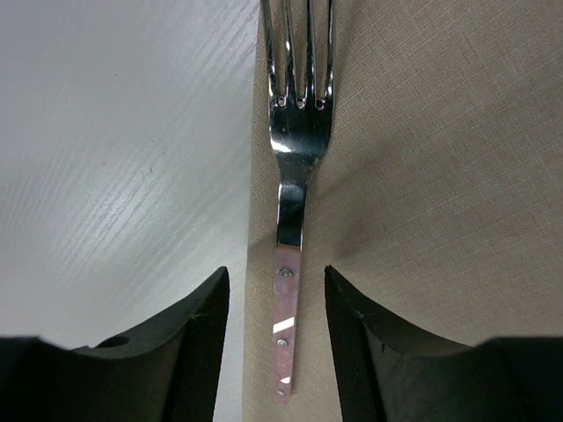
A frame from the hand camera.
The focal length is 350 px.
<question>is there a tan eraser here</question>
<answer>no</answer>
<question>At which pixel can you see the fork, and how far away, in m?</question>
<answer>(295, 149), 0.133 m</answer>
